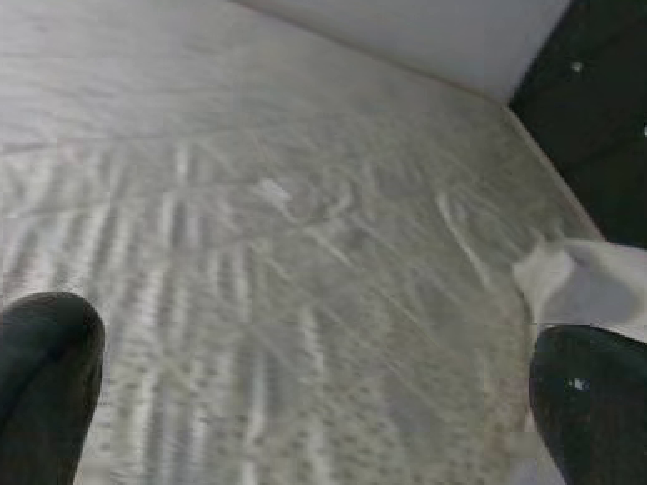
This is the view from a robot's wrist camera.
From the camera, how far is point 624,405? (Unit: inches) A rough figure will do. Approx. 3 in.
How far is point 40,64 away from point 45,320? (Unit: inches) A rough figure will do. Approx. 32 in.
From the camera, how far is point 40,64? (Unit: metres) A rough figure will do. Approx. 0.80 m.
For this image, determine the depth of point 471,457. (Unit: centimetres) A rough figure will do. Approx. 58 cm.
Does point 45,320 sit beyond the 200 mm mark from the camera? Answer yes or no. No.
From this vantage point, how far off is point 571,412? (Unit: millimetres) Approx. 92 mm.
